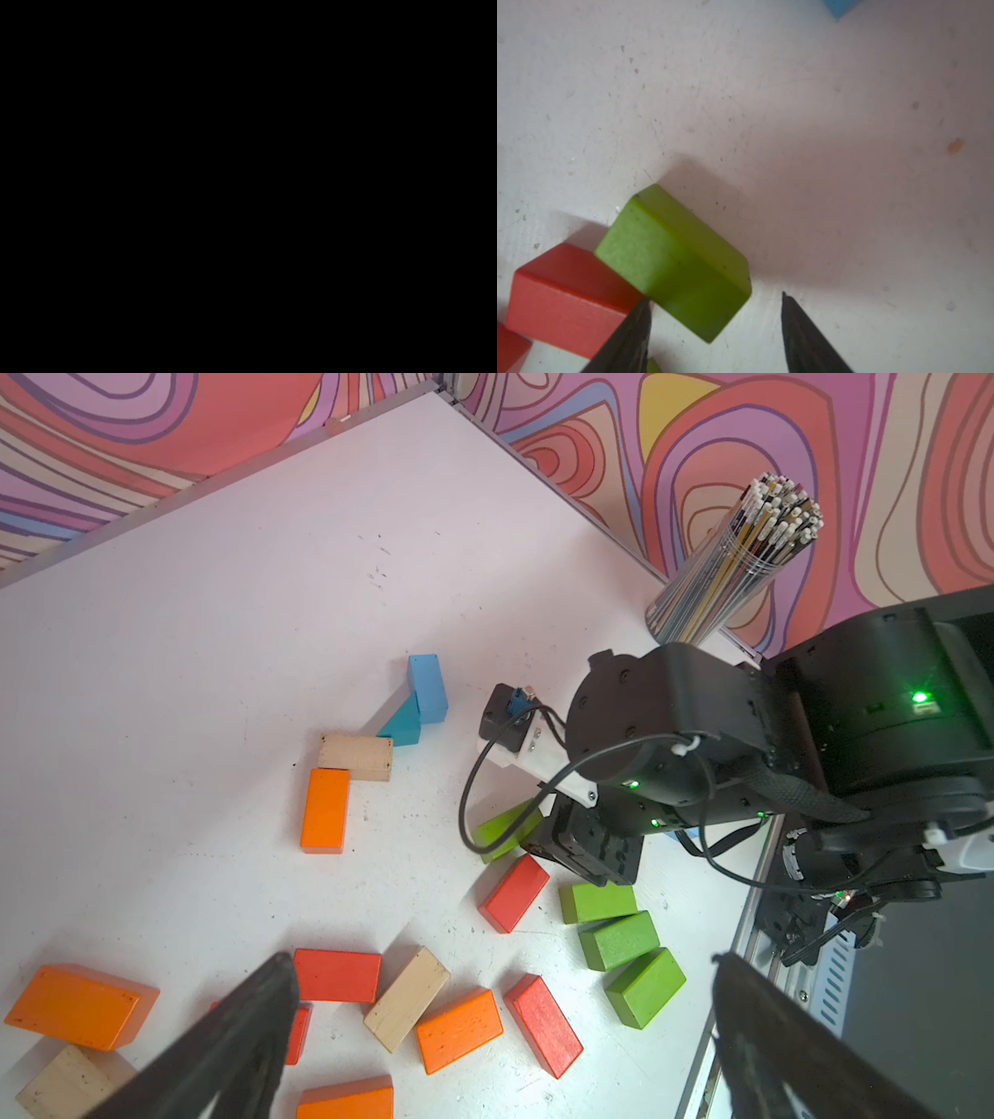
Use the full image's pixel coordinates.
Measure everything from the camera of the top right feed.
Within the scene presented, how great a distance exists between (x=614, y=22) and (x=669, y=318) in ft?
0.483

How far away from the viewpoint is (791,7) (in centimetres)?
10.3

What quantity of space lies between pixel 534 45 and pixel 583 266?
0.101 m

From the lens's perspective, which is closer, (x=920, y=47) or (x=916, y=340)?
(x=920, y=47)

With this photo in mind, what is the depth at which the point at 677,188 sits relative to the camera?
113mm

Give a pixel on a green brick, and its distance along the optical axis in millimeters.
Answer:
[675, 262], 89 millimeters

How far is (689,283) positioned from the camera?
0.091 m

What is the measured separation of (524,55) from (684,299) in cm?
13.0

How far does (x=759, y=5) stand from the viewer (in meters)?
0.102

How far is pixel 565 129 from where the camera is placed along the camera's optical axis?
0.335 feet

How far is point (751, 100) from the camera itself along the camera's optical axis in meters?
0.109

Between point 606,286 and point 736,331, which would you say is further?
point 736,331

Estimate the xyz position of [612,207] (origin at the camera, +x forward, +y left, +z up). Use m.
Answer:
(0.111, 0.069, -0.010)

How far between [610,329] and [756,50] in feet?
0.444

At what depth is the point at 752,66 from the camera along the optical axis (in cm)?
10.6

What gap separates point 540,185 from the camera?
106 millimetres

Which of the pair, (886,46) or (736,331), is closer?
(886,46)

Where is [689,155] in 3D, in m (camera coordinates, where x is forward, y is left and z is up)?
(0.110, 0.028, 0.014)
